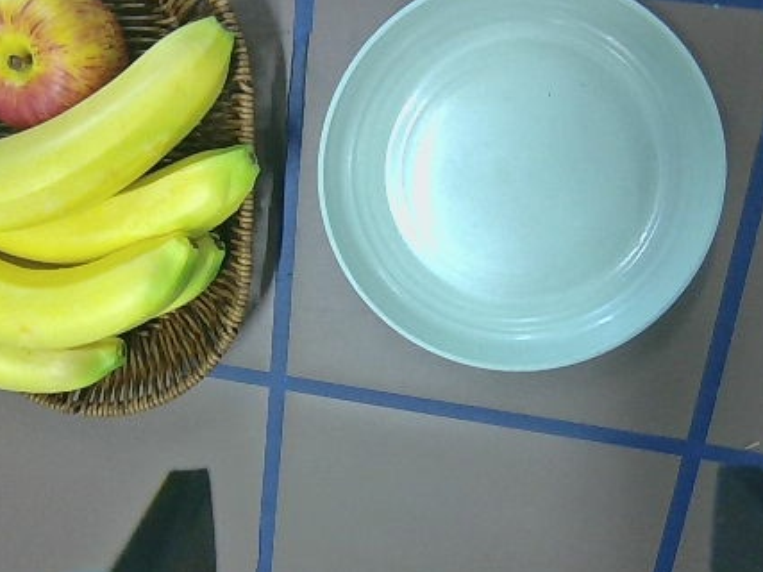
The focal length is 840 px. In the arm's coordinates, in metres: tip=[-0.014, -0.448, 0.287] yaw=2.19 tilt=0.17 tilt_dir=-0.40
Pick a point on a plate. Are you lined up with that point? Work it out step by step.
Plate: pixel (520, 176)
Spot straight below the gripper: (514, 195)
Offset right in the image ≈ 0.003 m
Offset up in the image ≈ 0.009 m
Image right, in the arm's axes = (cos(yaw), sin(yaw)) = (cos(2.19), sin(2.19)) = (-0.580, 0.814)
Image up, in the arm's axes = (-sin(yaw), cos(yaw)) = (-0.814, -0.580)
Move = offset right × image right + offset up × image up = 0.003 × (-0.580, 0.814) + 0.009 × (-0.814, -0.580) = (-0.009, -0.003) m
Target = tip + move = (-0.014, -0.448) + (-0.009, -0.003) = (-0.023, -0.451) m
Length of the move = √((-0.009)² + (-0.003)²) = 0.009 m
Lined up (within 0.02 m)? 0.009 < 0.02, so yes
